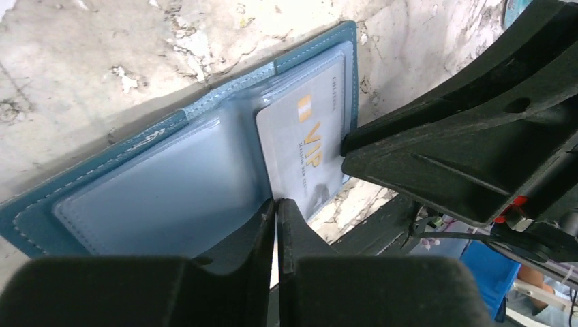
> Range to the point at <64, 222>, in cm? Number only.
8.8
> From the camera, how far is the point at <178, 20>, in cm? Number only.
9.7
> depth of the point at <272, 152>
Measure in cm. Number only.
13.3
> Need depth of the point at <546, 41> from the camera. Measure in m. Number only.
0.140
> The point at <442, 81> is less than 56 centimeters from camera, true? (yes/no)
Yes.
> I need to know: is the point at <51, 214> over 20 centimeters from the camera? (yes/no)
No.
